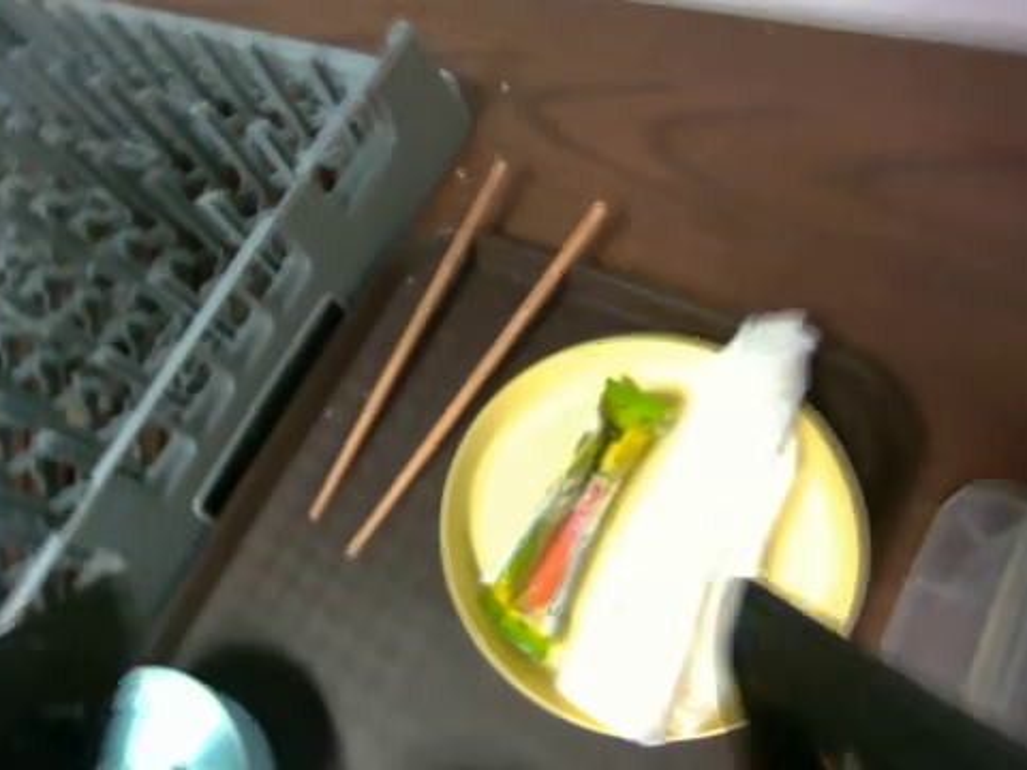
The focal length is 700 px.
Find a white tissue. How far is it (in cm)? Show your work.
Position in the image: (709, 490)
Opposite edges: (632, 502), (767, 541)
Size in the image = sqrt((767 - 632)^2 + (541 - 502)^2) = 141 px
Physical size ≈ 6.1 cm
Depth = focal length * physical size / size in the image = 700 * 6.1 / 141 = 30.3 cm
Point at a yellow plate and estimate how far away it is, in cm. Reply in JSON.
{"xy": [514, 456], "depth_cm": 36.8}
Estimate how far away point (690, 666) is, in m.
0.299
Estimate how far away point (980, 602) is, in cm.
28.1
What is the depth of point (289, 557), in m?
0.391
